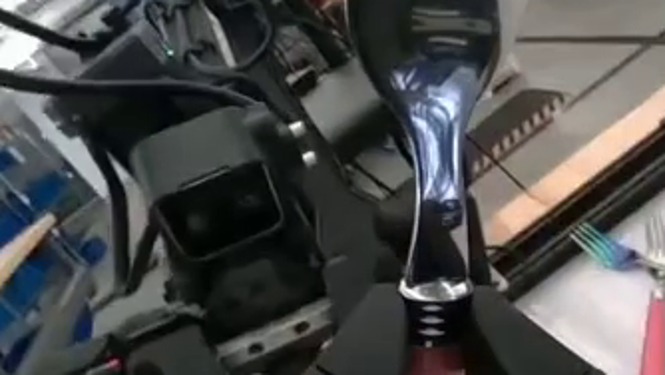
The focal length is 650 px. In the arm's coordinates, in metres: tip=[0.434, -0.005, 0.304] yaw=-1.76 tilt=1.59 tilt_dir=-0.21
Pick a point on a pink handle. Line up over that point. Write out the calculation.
Pink handle: at (428, 366)
Spot straight below the gripper: (434, 315)
Offset right in the picture ≈ -0.003 m
Offset up in the picture ≈ -0.011 m
Picture right, in the arm's axes = (cos(yaw), sin(yaw)) = (cos(-1.76), sin(-1.76)) = (-0.188, -0.982)
Picture up, in the arm's axes = (-sin(yaw), cos(yaw)) = (0.982, -0.188)
Move = offset right × picture right + offset up × picture up = -0.003 × (-0.188, -0.982) + (-0.011) × (0.982, -0.188) = (-0.010, 0.005) m
New position = tip + move = (0.434, -0.005) + (-0.010, 0.005) = (0.424, 0.000) m
Length of the move = √((-0.010)² + 0.005²) = 0.011 m
Lined up to begin with (within 0.02 m)? 0.011 < 0.02, so yes
